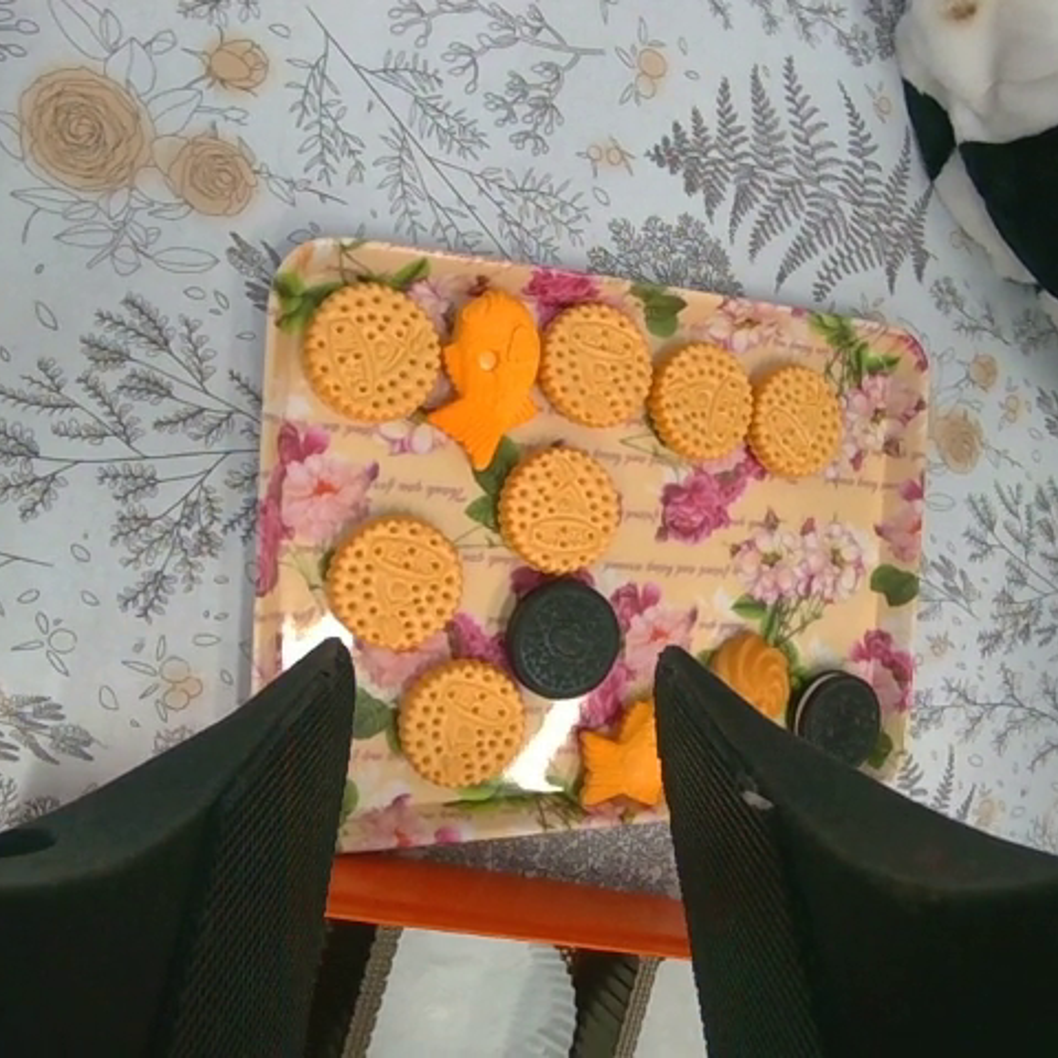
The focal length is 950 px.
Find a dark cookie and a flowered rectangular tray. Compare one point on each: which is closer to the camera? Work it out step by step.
Dark cookie: pixel (565, 627), depth ≈ 36.2 cm
Flowered rectangular tray: pixel (759, 552), depth ≈ 41.4 cm
Depths: 36.2 < 41.4
Answer: dark cookie
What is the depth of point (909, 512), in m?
0.435
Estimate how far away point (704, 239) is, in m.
0.400
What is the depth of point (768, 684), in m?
0.403
